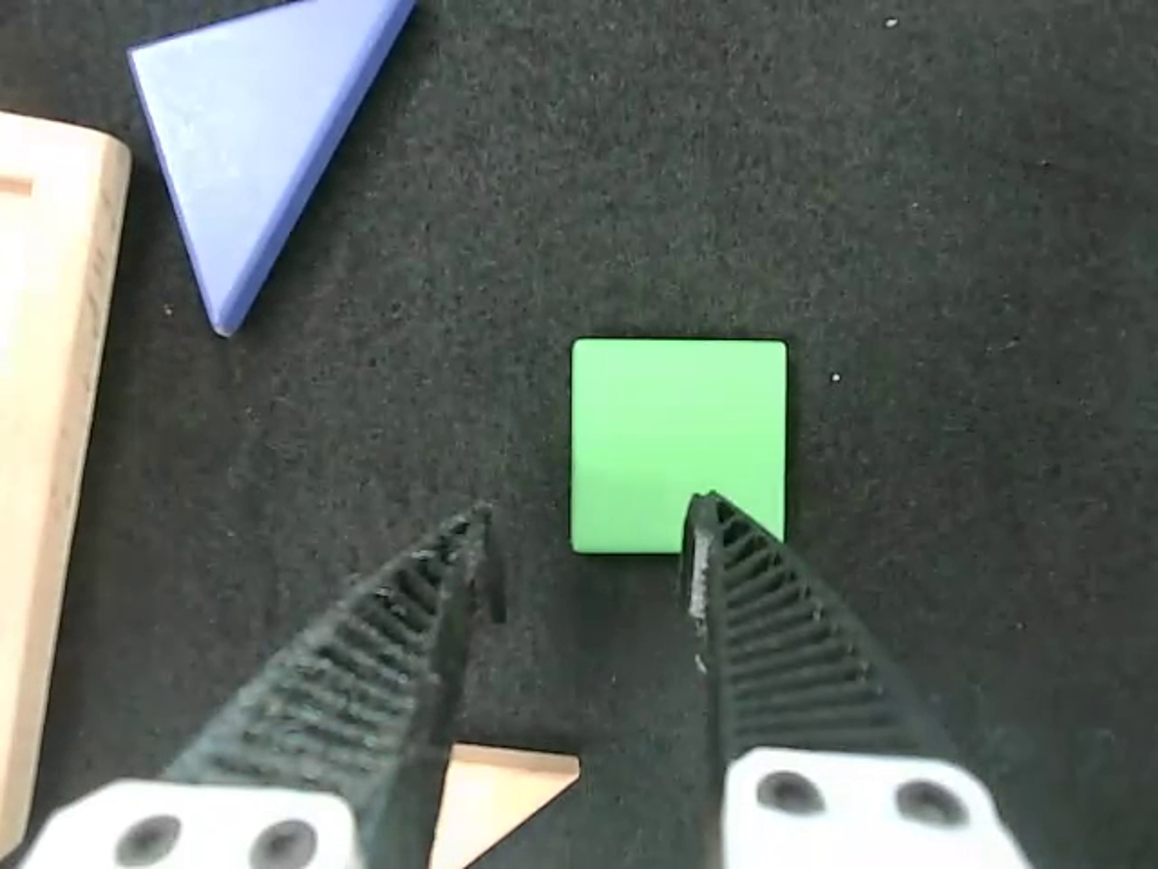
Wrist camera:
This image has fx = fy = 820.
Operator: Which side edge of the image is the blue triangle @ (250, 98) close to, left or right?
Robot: left
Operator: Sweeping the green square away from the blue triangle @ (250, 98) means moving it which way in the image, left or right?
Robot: right
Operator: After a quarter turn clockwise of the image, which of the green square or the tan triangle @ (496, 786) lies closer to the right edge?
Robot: the green square
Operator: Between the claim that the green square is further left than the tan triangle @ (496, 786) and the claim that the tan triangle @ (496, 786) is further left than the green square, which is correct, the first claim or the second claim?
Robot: the second claim
